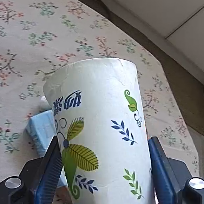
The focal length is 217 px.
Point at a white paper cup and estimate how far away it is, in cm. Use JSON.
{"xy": [103, 147], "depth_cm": 8.7}
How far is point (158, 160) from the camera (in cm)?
9.3
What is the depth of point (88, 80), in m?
0.096
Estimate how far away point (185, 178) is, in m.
0.081
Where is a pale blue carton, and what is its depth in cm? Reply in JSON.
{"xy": [41, 132], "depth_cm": 24.6}
